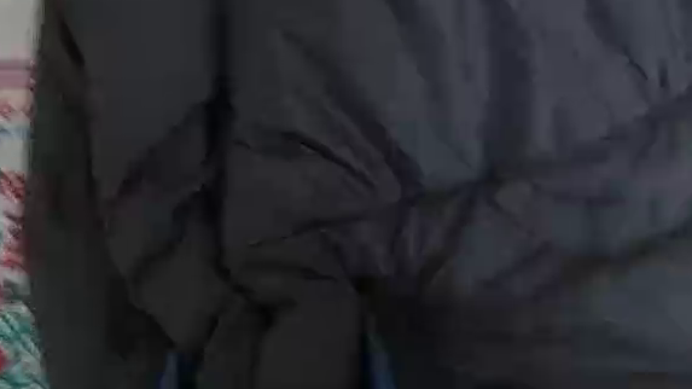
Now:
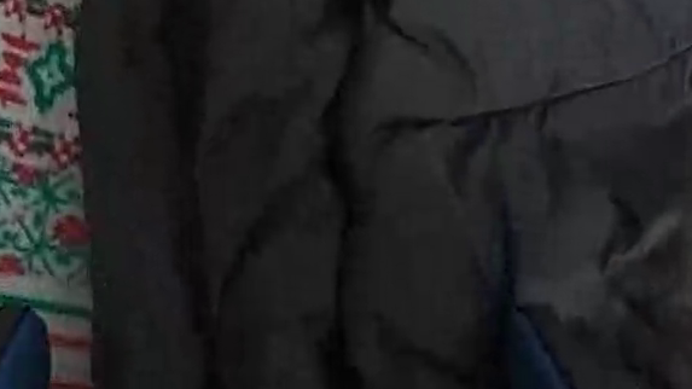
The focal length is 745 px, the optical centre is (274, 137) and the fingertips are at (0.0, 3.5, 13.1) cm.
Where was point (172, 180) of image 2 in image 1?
[118, 311]
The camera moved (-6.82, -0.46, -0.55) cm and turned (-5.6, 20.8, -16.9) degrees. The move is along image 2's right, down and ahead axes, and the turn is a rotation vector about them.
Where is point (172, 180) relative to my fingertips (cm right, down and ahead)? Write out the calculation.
In image 1: (118, 311)
Lens distortion: small
Corrected for the turn = (118, 311) rotated by (5.6, -20.8, 16.9) degrees = (-237, 154)
Parallax in x = -237 - 172 = -409 px
Pixels from centre = -237 - 274 = -511 px
Depth = (focal length * move right - pixels from centre * move ahead) / parallax = (745 * (-6.82) - (-511) * (-0.55)) / (-409) = (-5080.9 - 281.05) / (-409) = -5361.95 / (-409) = 13.1 cm
Right of the camera = (x - centre x) * depth / focal length = (172 - 274) * 13.1 / 745 = -1.8 cm
Down from the camera = (y - centre y) * depth / focal length = (180 - 137) * 13.1 / 745 = 0.8 cm
Offset = (right, down, depth) - fingertips = (-1.8, 0.8, 13.1) - (0.0, 3.5, 13.1) = (-1.8, -2.7, 0.0) cm
Between the fingers? no
